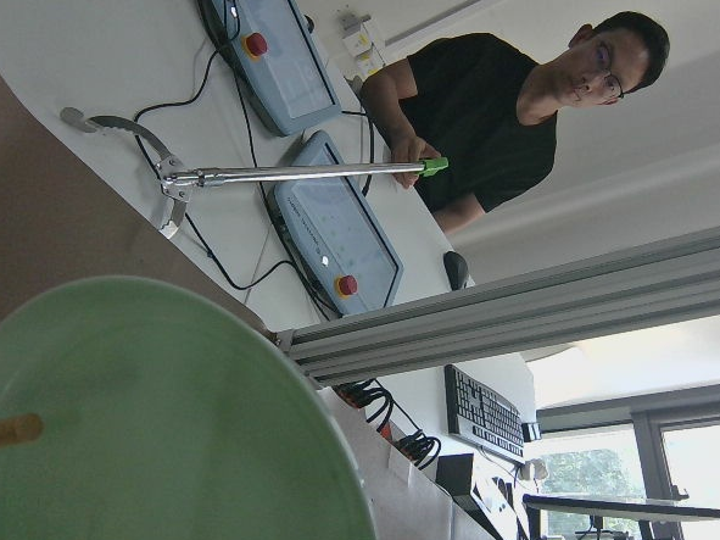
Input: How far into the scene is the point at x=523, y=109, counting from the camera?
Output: 1.463 m.
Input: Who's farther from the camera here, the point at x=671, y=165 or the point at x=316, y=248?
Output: The point at x=671, y=165.
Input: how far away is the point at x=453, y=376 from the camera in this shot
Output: 1.162 m.
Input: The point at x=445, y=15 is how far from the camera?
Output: 2.181 m.
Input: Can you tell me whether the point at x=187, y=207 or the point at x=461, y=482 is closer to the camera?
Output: The point at x=187, y=207.
